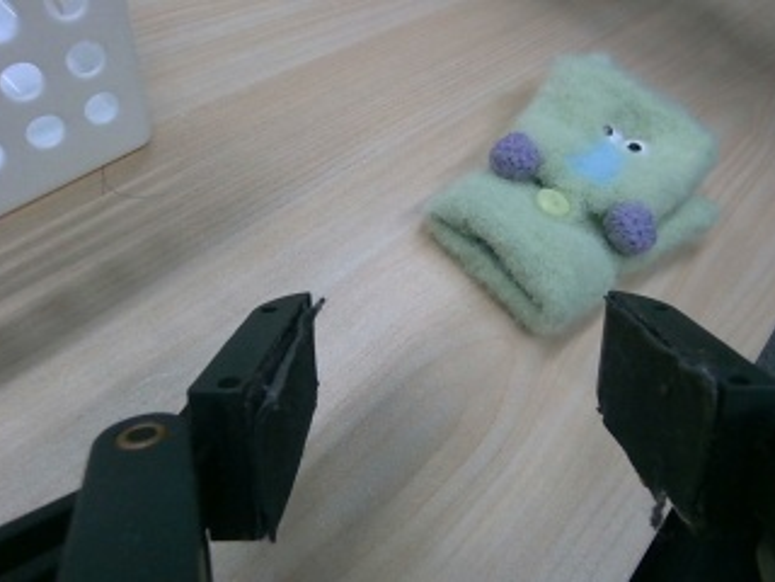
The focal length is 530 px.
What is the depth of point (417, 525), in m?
0.12
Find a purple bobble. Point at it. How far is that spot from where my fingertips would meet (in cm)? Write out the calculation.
Where the fingertips would meet: pixel (466, 321), depth ≈ 11.2 cm
Purple bobble: pixel (630, 229), depth ≈ 16.0 cm
Ahead = object depth - fingertip depth = 16.0 - 11.2 = 4.8 cm
Right of the fingertips ≈ 5.5 cm
Down from the fingertips ≈ -2.5 cm
Straight-line distance = √(ahead² + right² + down²) = √(4.8² + 5.5² + (-2.5)²) = 7.7 cm
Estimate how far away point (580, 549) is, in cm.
12.9
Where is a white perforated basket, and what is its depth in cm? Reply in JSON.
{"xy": [25, 98], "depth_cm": 12.0}
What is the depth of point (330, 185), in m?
0.17
